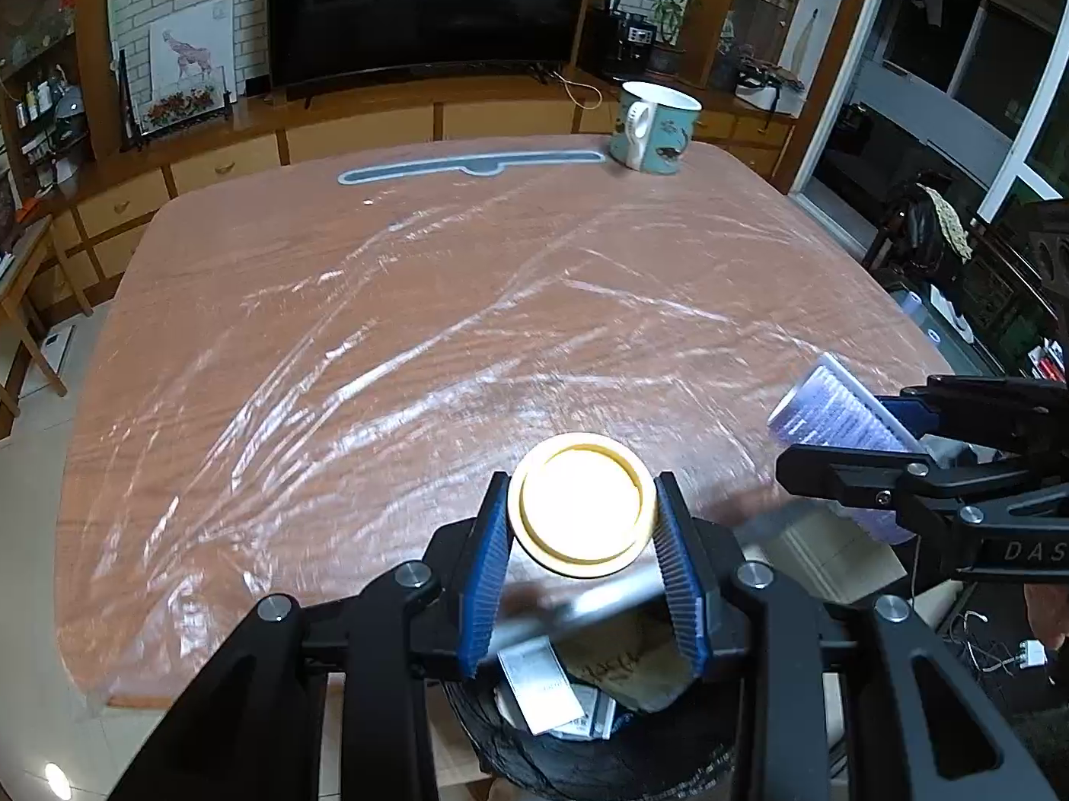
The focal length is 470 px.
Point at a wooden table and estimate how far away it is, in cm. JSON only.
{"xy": [434, 307], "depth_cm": 27.5}
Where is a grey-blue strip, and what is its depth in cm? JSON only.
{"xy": [472, 166], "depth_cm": 40.4}
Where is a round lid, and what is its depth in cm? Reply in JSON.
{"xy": [582, 516], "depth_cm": 10.1}
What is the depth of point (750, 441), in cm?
25.2
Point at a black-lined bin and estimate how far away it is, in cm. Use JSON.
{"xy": [586, 748], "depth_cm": 31.2}
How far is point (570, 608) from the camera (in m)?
0.16
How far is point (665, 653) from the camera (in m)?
0.34
